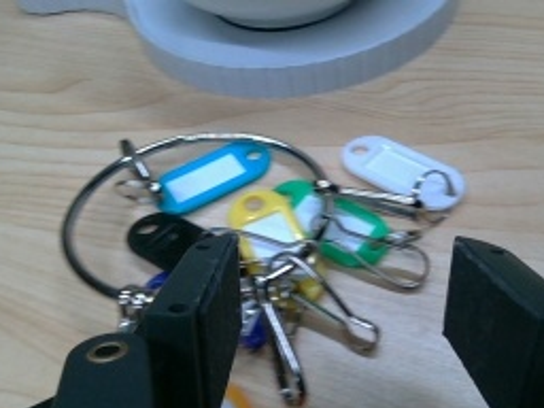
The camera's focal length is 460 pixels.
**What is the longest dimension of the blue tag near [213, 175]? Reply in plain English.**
It's 4.4 cm long.

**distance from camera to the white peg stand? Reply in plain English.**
About 19.5 cm from the camera.

